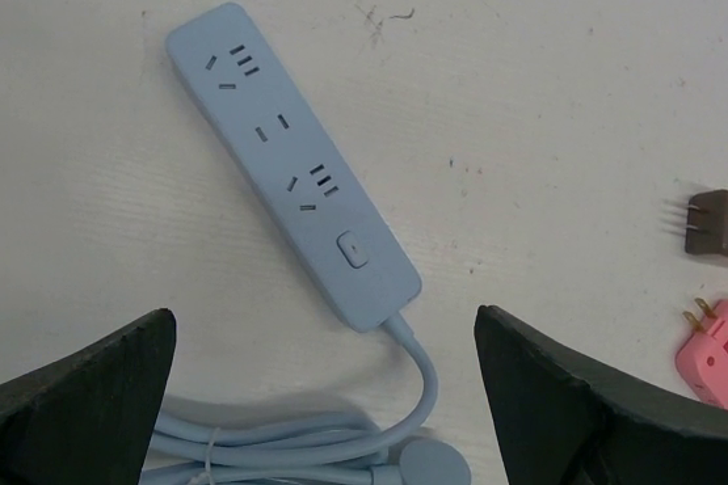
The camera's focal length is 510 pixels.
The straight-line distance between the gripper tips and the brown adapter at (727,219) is 283 mm.
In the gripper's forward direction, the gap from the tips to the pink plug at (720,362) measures 62 mm.
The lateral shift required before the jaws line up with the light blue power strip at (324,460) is 6 mm left.
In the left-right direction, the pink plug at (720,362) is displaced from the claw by 230 mm right.
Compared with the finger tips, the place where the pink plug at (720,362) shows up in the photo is lower.
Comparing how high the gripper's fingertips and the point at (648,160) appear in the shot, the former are lower.
